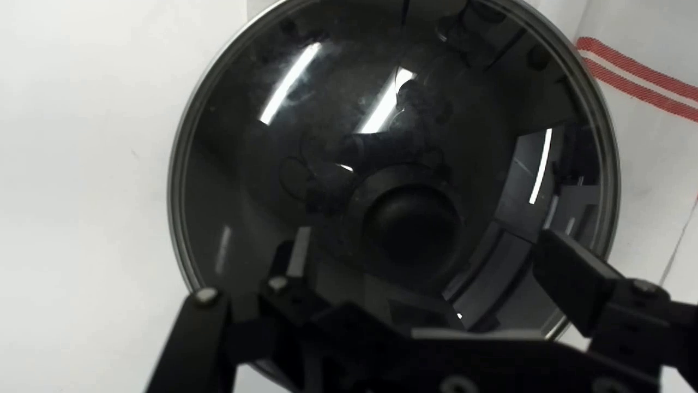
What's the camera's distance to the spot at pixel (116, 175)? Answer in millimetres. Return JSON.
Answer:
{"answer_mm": 320}
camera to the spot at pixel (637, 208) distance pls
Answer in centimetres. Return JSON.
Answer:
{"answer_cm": 34.2}
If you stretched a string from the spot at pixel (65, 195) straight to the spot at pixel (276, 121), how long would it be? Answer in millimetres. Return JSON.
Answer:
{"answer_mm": 183}
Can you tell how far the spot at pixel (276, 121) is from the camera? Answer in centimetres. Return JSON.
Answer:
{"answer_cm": 30.1}
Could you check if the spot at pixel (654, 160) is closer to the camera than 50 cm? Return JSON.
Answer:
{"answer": true}
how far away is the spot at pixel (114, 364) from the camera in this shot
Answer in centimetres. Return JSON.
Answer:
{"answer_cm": 35.4}
